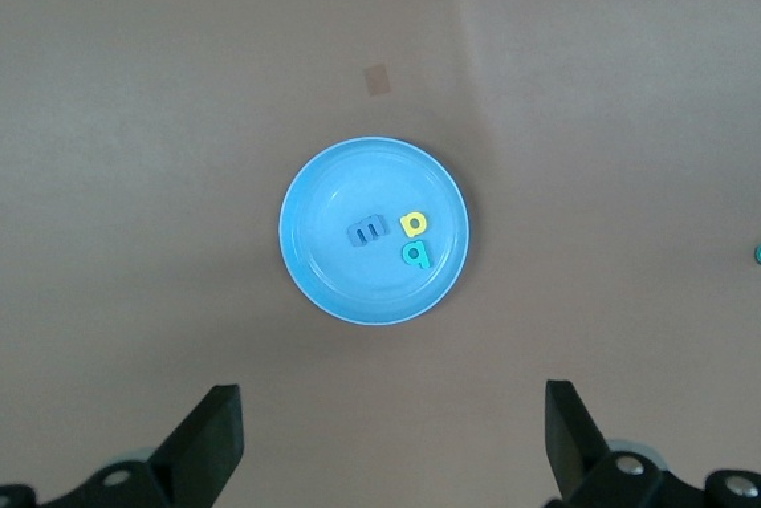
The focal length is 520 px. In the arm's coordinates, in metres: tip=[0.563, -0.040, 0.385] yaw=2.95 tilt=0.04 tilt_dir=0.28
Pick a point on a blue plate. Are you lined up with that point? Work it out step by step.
Blue plate: at (375, 215)
Going straight down, the gripper lands at: (432, 217)
Gap right in the image ~ -0.061 m
Gap up in the image ~ 0.003 m
Image right, in the arm's axes = (cos(yaw), sin(yaw)) = (cos(2.95), sin(2.95)) = (-0.982, 0.190)
Image up, in the arm's axes = (-sin(yaw), cos(yaw)) = (-0.190, -0.982)
Move = gap right * image right + gap up * image up = -0.061 * (-0.982, 0.190) + 0.003 * (-0.190, -0.982) = (0.059, -0.015) m
Goal = tip + move = (0.563, -0.040) + (0.059, -0.015) = (0.622, -0.055) m
Length of the move = sqrt(0.059**2 + (-0.015)**2) = 0.061 m
Lined up (within 0.02 m)? 0.061 >= 0.02, so no
